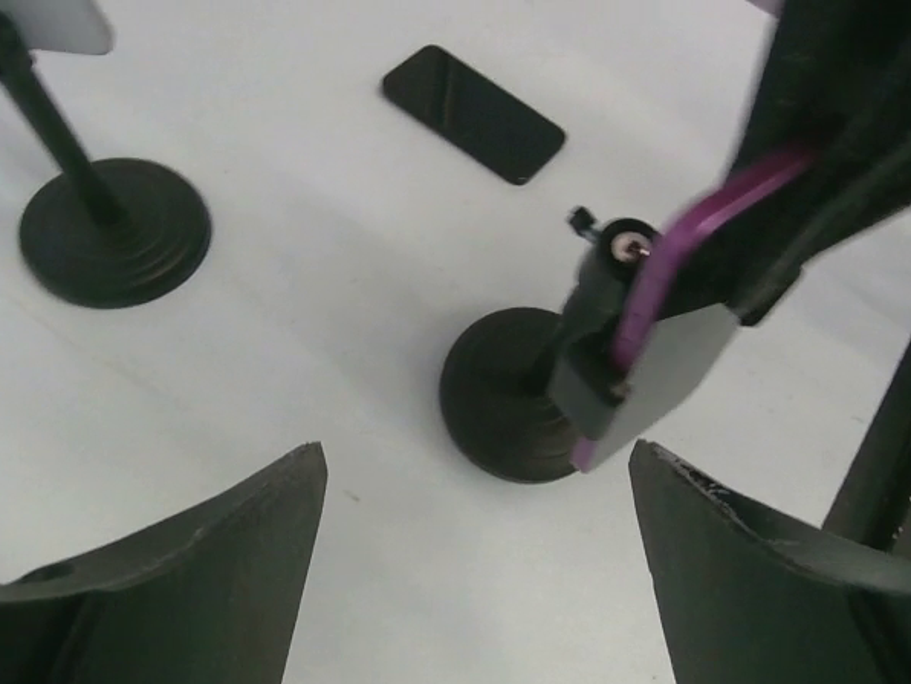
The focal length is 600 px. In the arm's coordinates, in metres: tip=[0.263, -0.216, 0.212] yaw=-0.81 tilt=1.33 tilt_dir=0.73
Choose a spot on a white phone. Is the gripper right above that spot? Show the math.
White phone: at (72, 26)
Spot straight below the gripper: (439, 563)
Offset right in the picture: about -0.183 m
Offset up in the picture: about 0.215 m
Picture right, in the arm's axes = (cos(yaw), sin(yaw)) = (cos(-0.81), sin(-0.81)) = (0.689, -0.724)
Picture up, in the arm's axes = (-sin(yaw), cos(yaw)) = (0.724, 0.689)
Move = offset right * picture right + offset up * picture up = -0.183 * (0.689, -0.724) + 0.215 * (0.724, 0.689) = (0.030, 0.281) m
Target = tip + move = (0.263, -0.216) + (0.030, 0.281) = (0.293, 0.065) m
Length of the move = sqrt(0.030^2 + 0.281^2) = 0.283 m
Lined up (within 0.02 m)? 0.283 >= 0.02, so no
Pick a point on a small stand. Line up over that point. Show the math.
Small stand: at (116, 230)
Spot straight below the gripper: (439, 563)
Offset right in the picture: about -0.210 m
Offset up in the picture: about 0.196 m
Picture right, in the arm's axes = (cos(yaw), sin(yaw)) = (cos(-0.81), sin(-0.81)) = (0.689, -0.724)
Picture up, in the arm's axes = (-sin(yaw), cos(yaw)) = (0.724, 0.689)
Move = offset right * picture right + offset up * picture up = -0.210 * (0.689, -0.724) + 0.196 * (0.724, 0.689) = (-0.003, 0.287) m
Target = tip + move = (0.263, -0.216) + (-0.003, 0.287) = (0.260, 0.071) m
Length of the move = sqrt((-0.003)^2 + 0.287^2) = 0.287 m
Lined up before the move (within 0.02 m)? 0.287 >= 0.02, so no
